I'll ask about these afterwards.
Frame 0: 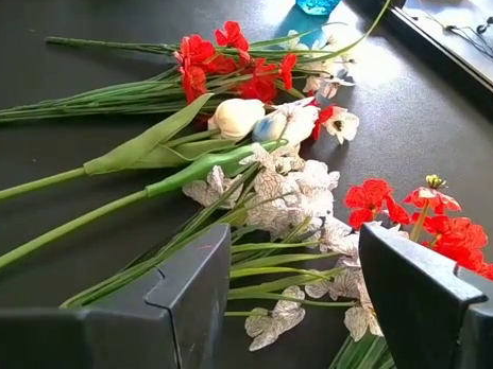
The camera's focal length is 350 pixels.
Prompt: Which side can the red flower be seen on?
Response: Right.

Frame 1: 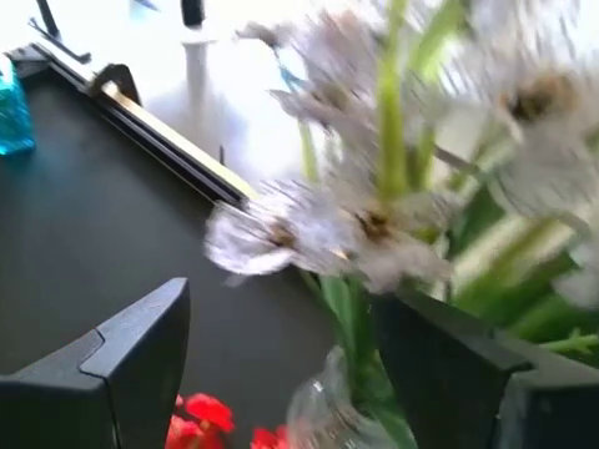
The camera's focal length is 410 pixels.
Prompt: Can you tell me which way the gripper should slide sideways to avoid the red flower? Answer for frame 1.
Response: Right.

